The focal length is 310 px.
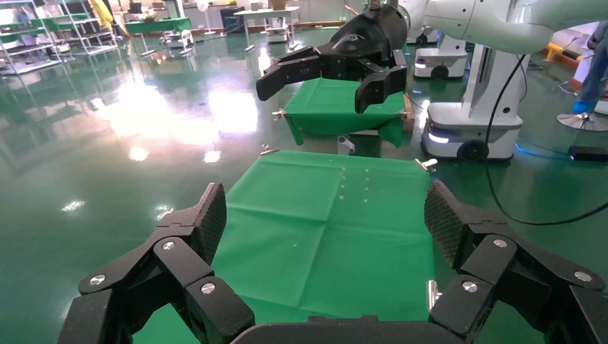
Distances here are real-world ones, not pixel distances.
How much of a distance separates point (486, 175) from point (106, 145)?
2.344 meters

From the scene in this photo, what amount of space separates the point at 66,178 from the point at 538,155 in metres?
2.717

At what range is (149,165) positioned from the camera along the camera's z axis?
1.850 metres

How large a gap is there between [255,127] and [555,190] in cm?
181.0

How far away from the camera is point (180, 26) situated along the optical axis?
191.62 inches

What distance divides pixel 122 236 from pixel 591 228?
1978 millimetres

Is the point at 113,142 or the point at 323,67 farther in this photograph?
the point at 113,142

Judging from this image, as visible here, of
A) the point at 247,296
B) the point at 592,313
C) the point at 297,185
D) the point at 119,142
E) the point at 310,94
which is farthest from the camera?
the point at 119,142

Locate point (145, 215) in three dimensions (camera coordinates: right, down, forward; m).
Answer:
(-0.750, 0.187, 1.465)

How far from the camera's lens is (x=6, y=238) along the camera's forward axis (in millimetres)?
1342

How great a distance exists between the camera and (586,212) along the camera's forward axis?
4.484 feet

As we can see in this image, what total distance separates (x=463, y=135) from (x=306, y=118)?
38.41 inches

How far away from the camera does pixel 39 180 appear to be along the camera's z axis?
5.652ft

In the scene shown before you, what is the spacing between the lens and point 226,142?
2090 mm

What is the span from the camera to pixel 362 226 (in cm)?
79.8

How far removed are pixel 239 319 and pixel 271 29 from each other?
5.481m

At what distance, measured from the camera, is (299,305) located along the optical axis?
2.019 ft

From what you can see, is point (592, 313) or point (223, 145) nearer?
point (592, 313)

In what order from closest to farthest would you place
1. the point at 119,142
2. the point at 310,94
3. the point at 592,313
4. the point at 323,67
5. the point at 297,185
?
the point at 592,313 < the point at 323,67 < the point at 297,185 < the point at 310,94 < the point at 119,142

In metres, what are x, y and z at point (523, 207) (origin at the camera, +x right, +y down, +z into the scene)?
(0.989, 0.143, 1.397)

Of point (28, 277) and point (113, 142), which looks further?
point (113, 142)

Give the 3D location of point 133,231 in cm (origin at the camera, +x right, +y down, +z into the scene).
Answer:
(-75.8, 24.8, 137.4)

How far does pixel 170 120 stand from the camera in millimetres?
2409
